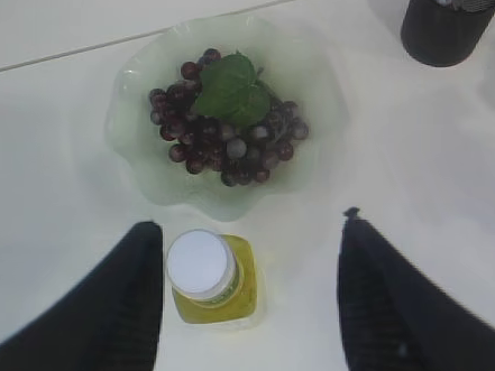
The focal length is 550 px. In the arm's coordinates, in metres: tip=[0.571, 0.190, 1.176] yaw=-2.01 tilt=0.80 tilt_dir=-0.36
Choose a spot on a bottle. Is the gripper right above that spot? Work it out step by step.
Bottle: pixel (211, 278)
Spot straight below the gripper: (279, 343)
Error right in the picture ≈ -0.037 m
Error up in the picture ≈ 0.027 m
Picture right, in the arm's axes = (cos(yaw), sin(yaw)) = (cos(-2.01), sin(-2.01)) = (-0.425, -0.905)
Picture up, in the arm's axes = (-sin(yaw), cos(yaw)) = (0.905, -0.425)
Move = error right × picture right + error up × picture up = -0.037 × (-0.425, -0.905) + 0.027 × (0.905, -0.425) = (0.040, 0.022) m
Target = tip + move = (0.571, 0.190) + (0.040, 0.022) = (0.611, 0.212) m
Distance to move = √(0.040² + 0.022²) = 0.046 m
Lined up (within 0.02 m)? 0.046 ≥ 0.02, so no
